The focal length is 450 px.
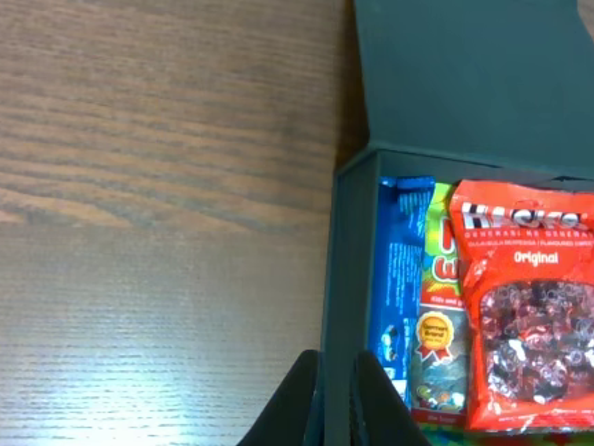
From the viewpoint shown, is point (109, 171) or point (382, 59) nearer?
point (382, 59)

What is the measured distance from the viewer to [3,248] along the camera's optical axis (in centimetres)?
27.6

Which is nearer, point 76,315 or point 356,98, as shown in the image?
point 76,315

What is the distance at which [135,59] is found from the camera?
0.296 metres

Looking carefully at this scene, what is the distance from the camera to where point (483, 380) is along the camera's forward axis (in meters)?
0.263

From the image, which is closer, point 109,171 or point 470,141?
point 470,141

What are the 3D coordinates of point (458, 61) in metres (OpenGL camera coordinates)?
(0.105, 0.105, -0.280)

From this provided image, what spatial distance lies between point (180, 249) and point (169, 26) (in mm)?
148

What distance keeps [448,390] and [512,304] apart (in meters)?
0.066

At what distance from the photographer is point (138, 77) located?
295 mm

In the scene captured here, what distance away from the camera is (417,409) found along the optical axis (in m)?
0.271

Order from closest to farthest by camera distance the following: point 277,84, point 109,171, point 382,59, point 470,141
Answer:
point 470,141
point 382,59
point 109,171
point 277,84

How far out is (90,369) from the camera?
0.278 meters

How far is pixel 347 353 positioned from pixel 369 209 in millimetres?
81

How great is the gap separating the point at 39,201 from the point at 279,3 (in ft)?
0.670

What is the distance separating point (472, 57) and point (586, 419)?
240mm

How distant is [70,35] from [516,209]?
0.307 metres

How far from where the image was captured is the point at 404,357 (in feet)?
0.860

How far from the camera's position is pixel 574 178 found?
251mm

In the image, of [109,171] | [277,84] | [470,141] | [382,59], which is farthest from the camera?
[277,84]

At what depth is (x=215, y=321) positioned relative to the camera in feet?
0.956

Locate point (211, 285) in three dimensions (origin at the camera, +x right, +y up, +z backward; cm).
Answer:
(-5.4, -4.0, -29.3)

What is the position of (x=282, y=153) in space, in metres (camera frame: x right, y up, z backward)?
(-0.009, 0.047, -0.306)
